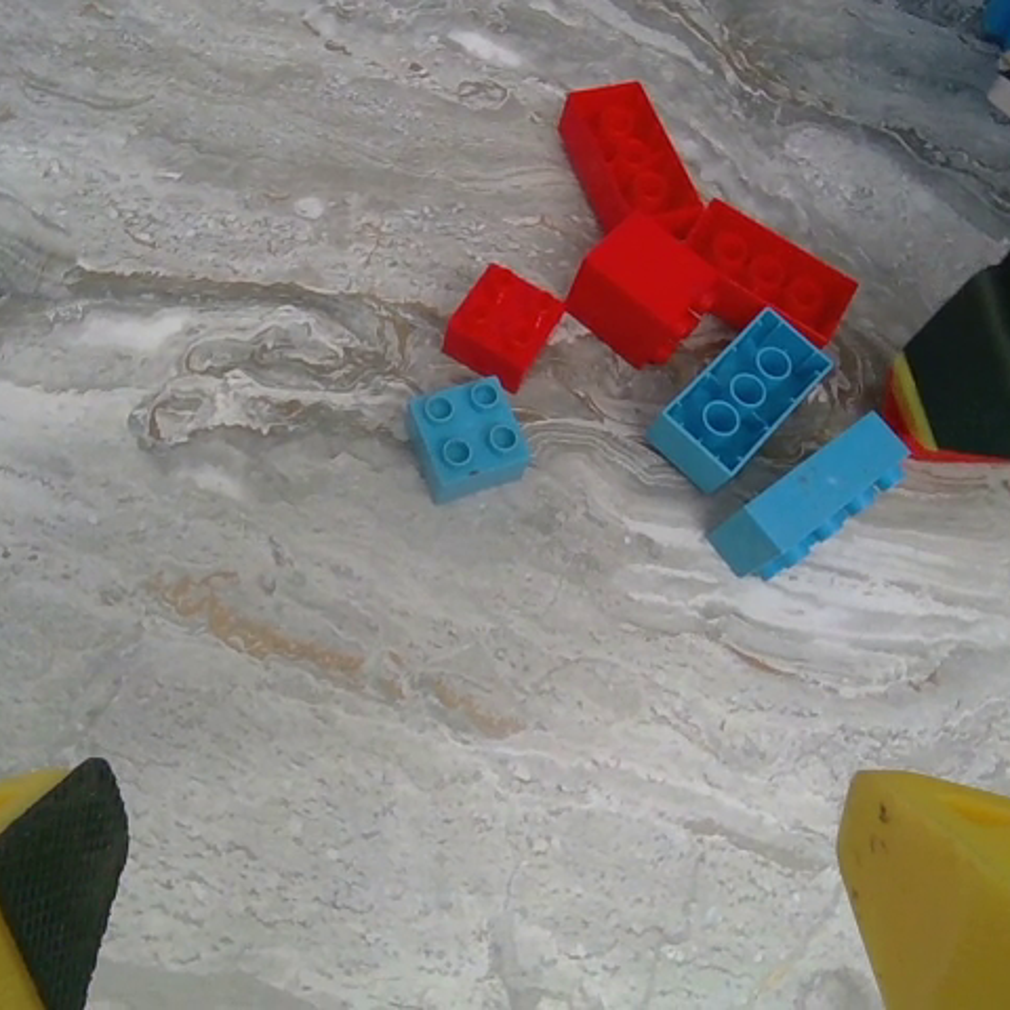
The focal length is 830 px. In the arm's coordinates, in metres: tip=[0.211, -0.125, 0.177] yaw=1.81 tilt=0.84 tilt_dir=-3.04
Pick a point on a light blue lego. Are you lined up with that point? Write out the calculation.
Light blue lego: at (712, 430)
Where the gripper would land, going straight down: (391, 831)
Error right in the image ~ 0.102 m
Error up in the image ~ 0.125 m
Image right, in the arm's axes = (cos(yaw), sin(yaw)) = (cos(1.81), sin(1.81)) = (-0.237, 0.972)
Image up, in the arm's axes = (-sin(yaw), cos(yaw)) = (-0.972, -0.237)
Move = error right * image right + error up * image up = 0.102 * (-0.237, 0.972) + 0.125 * (-0.972, -0.237) = (-0.146, 0.070) m
New position = tip + move = (0.211, -0.125) + (-0.146, 0.070) = (0.065, -0.055) m
Distance to move = sqrt((-0.146)**2 + 0.070**2) = 0.162 m
Lined up (within 0.02 m)? 0.162 >= 0.02, so no
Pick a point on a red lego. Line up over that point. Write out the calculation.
Red lego: at (623, 156)
Where the gripper would land, going straight down: (391, 831)
Error right in the image ~ 0.080 m
Error up in the image ~ 0.240 m
Image right, in the arm's axes = (cos(yaw), sin(yaw)) = (cos(1.81), sin(1.81)) = (-0.237, 0.972)
Image up, in the arm's axes = (-sin(yaw), cos(yaw)) = (-0.972, -0.237)
Move = error right * image right + error up * image up = 0.080 * (-0.237, 0.972) + 0.240 * (-0.972, -0.237) = (-0.252, 0.021) m
New position = tip + move = (0.211, -0.125) + (-0.252, 0.021) = (-0.041, -0.104) m
Distance to move = sqrt((-0.252)**2 + 0.021**2) = 0.253 m
Lined up before moving (within 0.02 m)? 0.253 >= 0.02, so no
